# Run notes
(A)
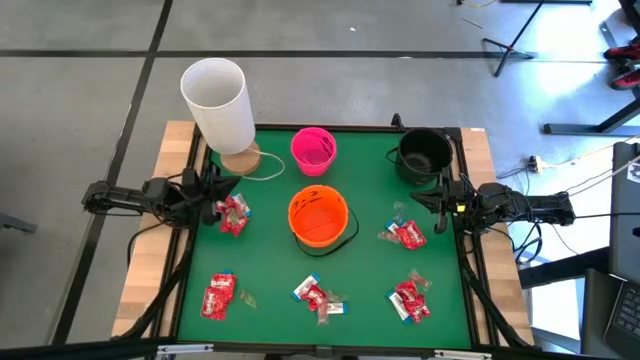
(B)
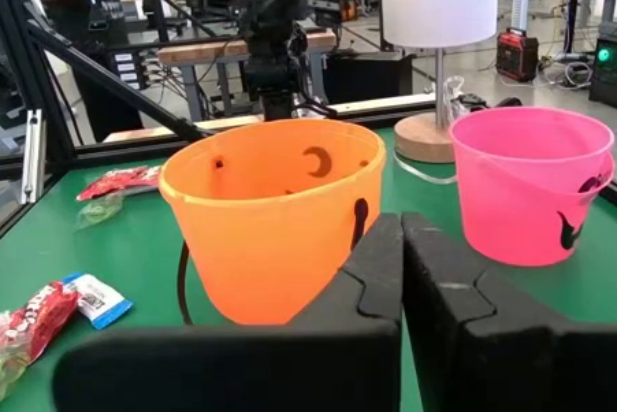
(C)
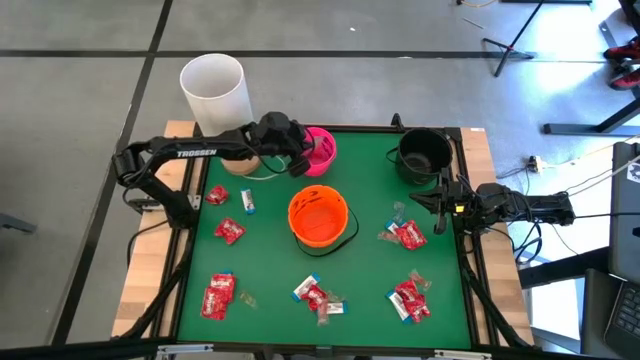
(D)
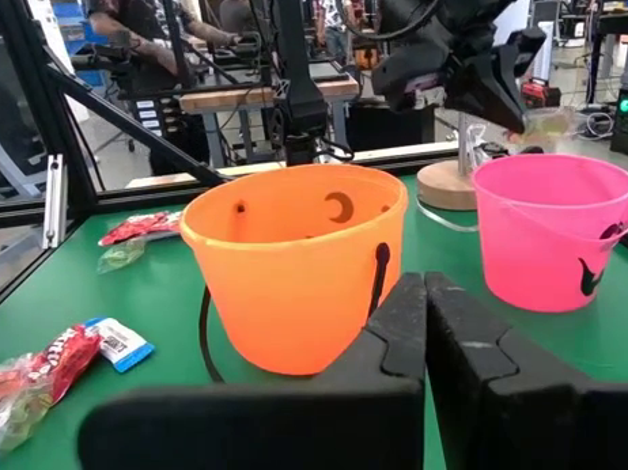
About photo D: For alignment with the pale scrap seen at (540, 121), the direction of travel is right.
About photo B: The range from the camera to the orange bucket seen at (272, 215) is 284 mm.
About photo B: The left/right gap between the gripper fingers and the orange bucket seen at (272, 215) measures 63 mm to the left.
